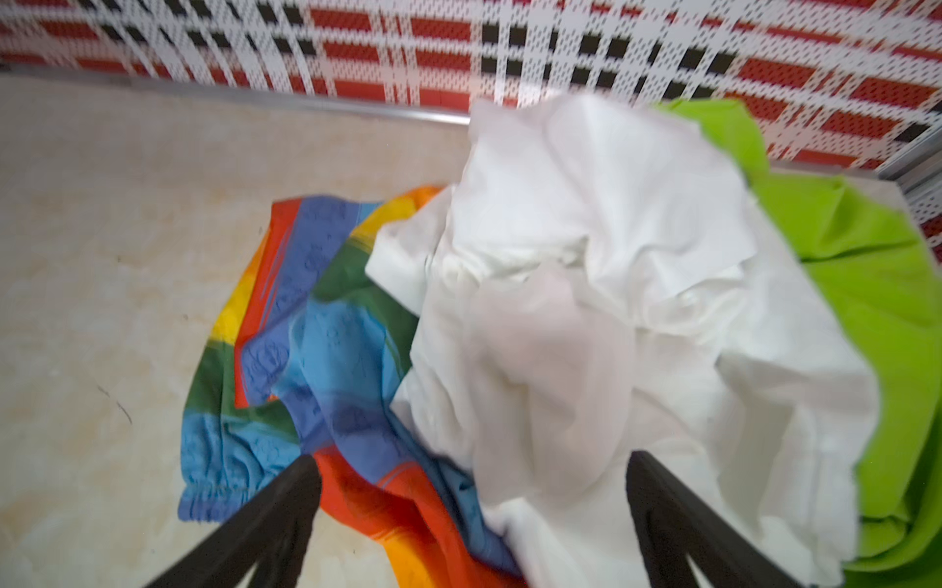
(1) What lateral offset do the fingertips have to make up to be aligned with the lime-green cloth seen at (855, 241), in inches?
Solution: Right 9 in.
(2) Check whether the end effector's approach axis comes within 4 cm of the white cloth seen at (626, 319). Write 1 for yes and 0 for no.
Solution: 0
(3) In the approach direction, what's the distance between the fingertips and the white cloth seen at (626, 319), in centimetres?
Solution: 8 cm.
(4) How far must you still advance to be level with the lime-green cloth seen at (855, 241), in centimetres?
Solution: 12 cm.
